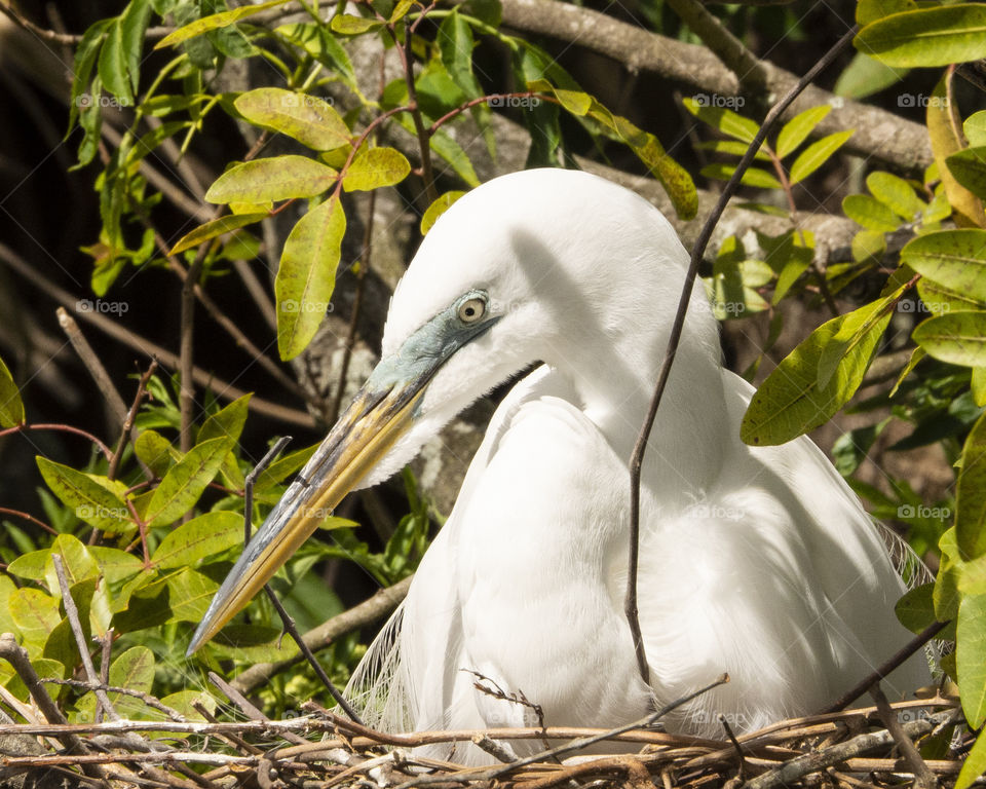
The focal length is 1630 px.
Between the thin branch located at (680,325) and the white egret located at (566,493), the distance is 92 mm.
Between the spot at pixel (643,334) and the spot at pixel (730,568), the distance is 83 mm.
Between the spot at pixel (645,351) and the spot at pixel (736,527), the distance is 68 mm.
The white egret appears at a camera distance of 531 mm.
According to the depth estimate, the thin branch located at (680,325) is 462 mm from the camera.
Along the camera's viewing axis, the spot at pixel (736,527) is 552 mm out.
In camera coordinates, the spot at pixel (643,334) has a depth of 543 mm.
